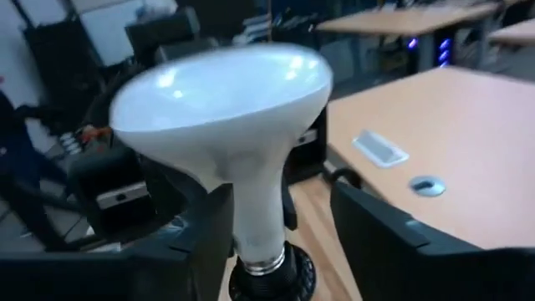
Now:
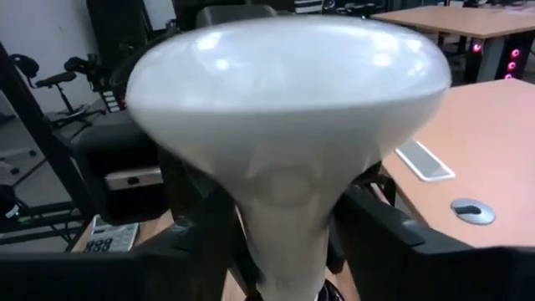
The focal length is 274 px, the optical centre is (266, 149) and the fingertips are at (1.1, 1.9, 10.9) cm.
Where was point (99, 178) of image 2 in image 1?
[91, 200]
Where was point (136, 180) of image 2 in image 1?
[123, 196]
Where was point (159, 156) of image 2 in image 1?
[142, 170]
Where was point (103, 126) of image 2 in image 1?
[88, 155]
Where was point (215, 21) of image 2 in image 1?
[169, 57]
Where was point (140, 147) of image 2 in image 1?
[124, 166]
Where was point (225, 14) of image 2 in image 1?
[177, 51]
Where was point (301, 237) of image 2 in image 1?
[259, 203]
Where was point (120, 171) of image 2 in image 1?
[108, 191]
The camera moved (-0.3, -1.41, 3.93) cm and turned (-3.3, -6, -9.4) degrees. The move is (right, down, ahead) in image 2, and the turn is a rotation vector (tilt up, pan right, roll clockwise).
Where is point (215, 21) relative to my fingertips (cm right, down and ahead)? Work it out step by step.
Match in image 1: (169, 57)
Lens distortion: small
With the camera's turn undone = (169, 57) rotated by (3.3, 6, 9.4) degrees = (216, 30)
Disparity in y = 30 − 21 = 9 px, too small to triangulate
Depth ≈ 15.0 cm
Right of the camera = (x − centre x) × depth ÷ focal length = (215 − 266) × 15.0 ÷ 274 = -2.8 cm
Down from the camera = (y − centre y) × depth ÷ focal length = (21 − 149) × 15.0 ÷ 274 = -7.0 cm
From the fingertips = (right, down, depth) − fingertips = (-2.8, -7.0, 15.0) − (1.1, 1.9, 10.9) = (-3.9, -8.9, 4.1) cm
Between the fingers? no
